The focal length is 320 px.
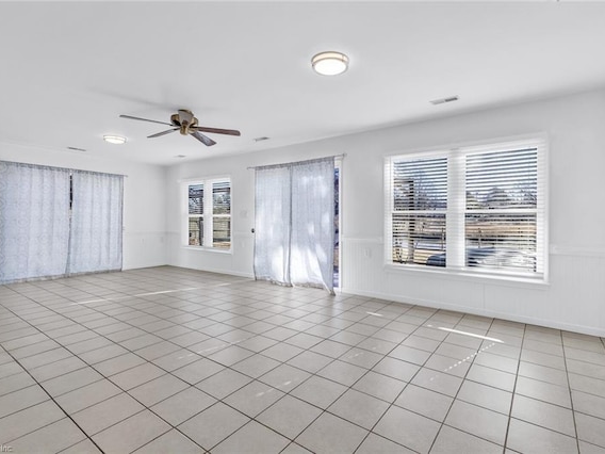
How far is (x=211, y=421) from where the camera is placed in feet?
6.49

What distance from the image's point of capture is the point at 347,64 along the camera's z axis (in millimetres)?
2749

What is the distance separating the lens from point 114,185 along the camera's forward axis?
732cm

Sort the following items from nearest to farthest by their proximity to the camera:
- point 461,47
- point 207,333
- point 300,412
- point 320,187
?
point 300,412 → point 461,47 → point 207,333 → point 320,187

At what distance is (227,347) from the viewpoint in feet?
10.1

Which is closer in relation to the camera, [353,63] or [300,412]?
[300,412]

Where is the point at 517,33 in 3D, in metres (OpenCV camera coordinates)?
(1.56, -1.40, 2.27)

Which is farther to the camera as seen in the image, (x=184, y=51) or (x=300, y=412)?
(x=184, y=51)

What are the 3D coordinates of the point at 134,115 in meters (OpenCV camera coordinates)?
(-2.13, -1.42, 4.21)

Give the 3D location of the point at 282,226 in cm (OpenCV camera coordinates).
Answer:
(-35, -1, 587)

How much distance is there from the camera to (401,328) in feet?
11.6

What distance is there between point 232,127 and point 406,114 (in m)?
2.43

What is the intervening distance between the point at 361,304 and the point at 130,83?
12.4 ft

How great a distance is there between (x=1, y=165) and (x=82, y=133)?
6.59 ft

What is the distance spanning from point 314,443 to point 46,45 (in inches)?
133

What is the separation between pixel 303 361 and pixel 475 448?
1404 millimetres

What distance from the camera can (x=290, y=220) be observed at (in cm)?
575

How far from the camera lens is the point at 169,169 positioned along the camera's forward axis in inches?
323

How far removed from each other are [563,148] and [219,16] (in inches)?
142

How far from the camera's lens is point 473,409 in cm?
203

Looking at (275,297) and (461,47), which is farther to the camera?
(275,297)

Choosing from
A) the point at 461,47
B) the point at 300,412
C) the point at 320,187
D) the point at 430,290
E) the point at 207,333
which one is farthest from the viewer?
the point at 320,187

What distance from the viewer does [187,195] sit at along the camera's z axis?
7.95m
